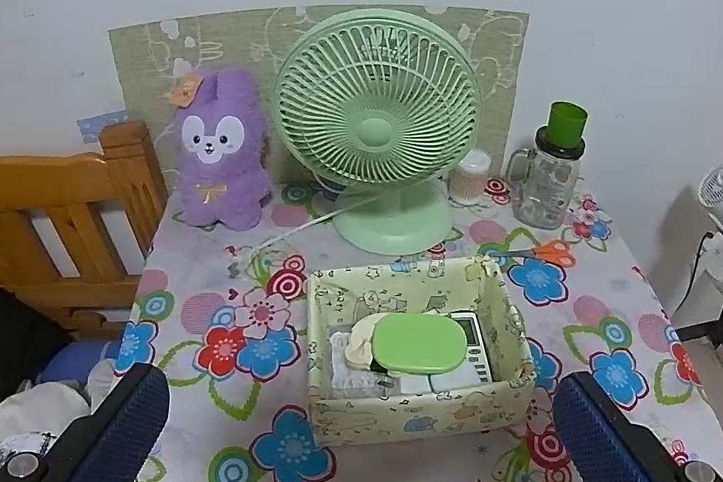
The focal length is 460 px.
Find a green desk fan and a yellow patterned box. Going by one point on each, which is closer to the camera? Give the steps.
Green desk fan: at (376, 91), depth: about 41.7 cm
Yellow patterned box: at (343, 295), depth: about 48.3 cm
Compare the depths: 41.7 < 48.3
Answer: green desk fan
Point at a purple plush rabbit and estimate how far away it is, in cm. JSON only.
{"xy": [221, 129], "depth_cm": 58.8}
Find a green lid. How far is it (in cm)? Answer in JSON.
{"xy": [564, 132], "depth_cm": 55.8}
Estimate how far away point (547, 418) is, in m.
0.44
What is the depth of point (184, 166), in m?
0.61
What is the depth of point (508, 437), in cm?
42.4
